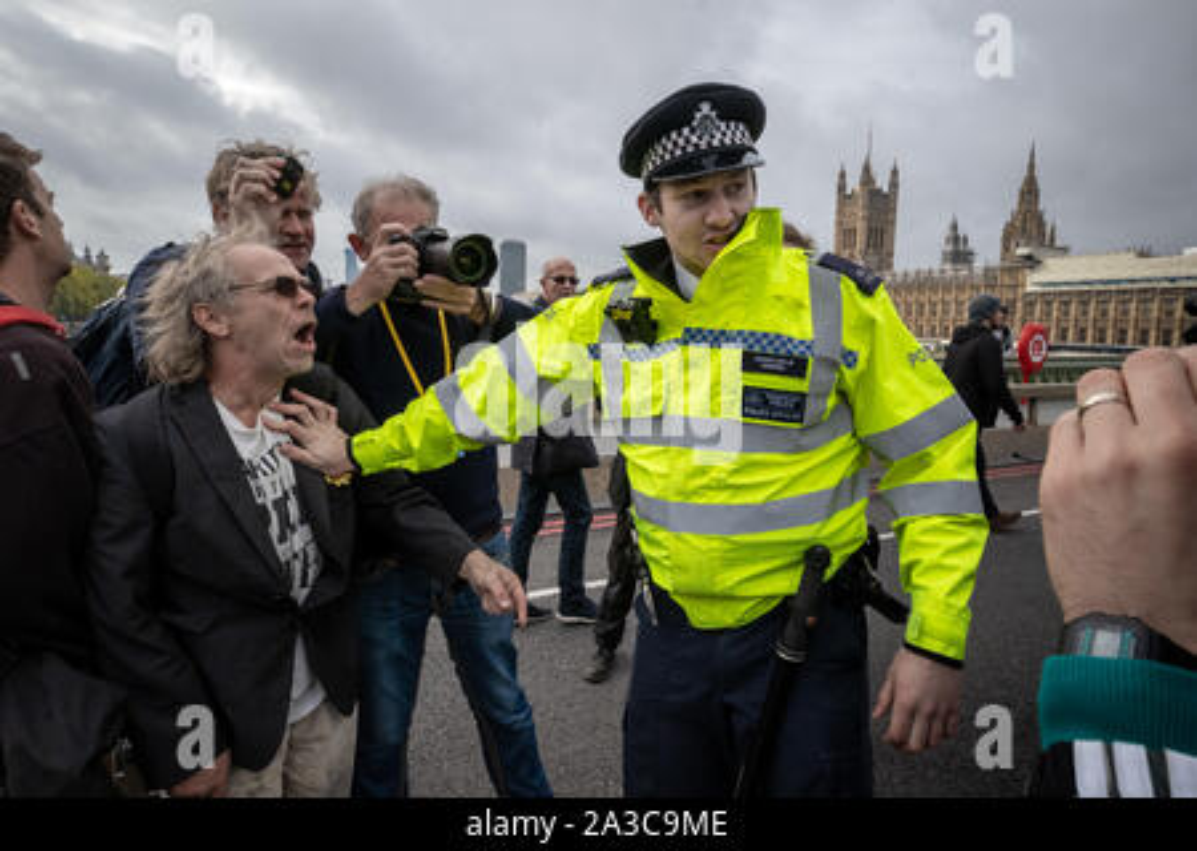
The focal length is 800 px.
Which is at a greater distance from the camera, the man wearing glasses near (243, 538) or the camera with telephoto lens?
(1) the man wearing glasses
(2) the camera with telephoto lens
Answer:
2
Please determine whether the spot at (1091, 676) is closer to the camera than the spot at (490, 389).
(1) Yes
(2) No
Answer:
1
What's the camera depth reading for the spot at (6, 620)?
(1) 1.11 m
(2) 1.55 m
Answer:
1
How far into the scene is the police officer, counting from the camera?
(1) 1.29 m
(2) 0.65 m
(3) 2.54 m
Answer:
1
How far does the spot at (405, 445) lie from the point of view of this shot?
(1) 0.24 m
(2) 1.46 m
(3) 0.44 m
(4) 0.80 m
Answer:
2
